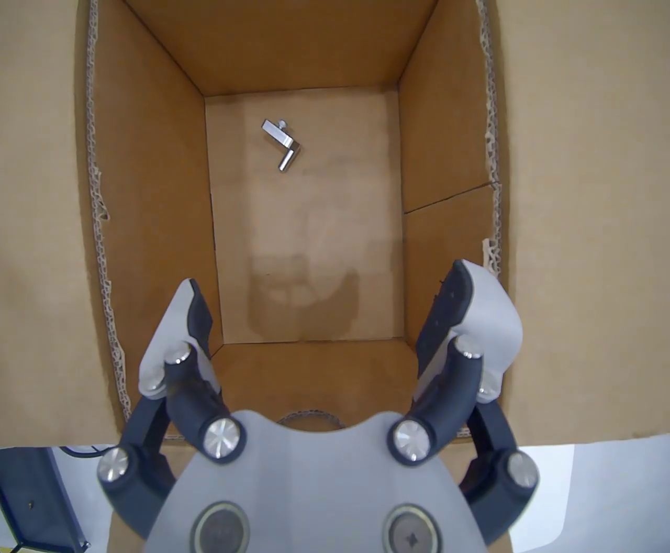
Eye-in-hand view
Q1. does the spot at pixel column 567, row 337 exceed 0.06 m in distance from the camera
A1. Yep

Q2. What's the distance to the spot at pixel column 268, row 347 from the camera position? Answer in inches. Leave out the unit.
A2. 11.3

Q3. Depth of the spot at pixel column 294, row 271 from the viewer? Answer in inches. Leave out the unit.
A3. 11.3

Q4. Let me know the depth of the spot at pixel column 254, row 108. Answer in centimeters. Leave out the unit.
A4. 26.9

